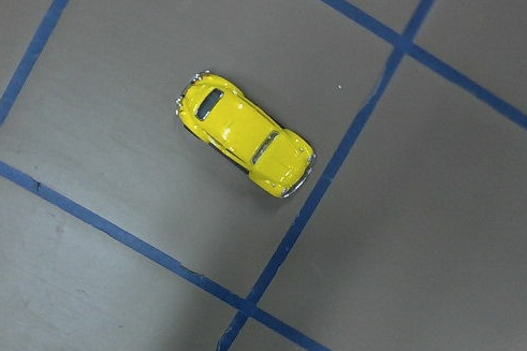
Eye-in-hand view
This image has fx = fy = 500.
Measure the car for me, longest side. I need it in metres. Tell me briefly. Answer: The actual length of the car is close to 0.115 metres.
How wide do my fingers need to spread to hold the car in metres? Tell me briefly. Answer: In reality, the car is 0.042 metres wide.
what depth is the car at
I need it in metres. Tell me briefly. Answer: The car lies at roughly 0.364 metres from the camera.
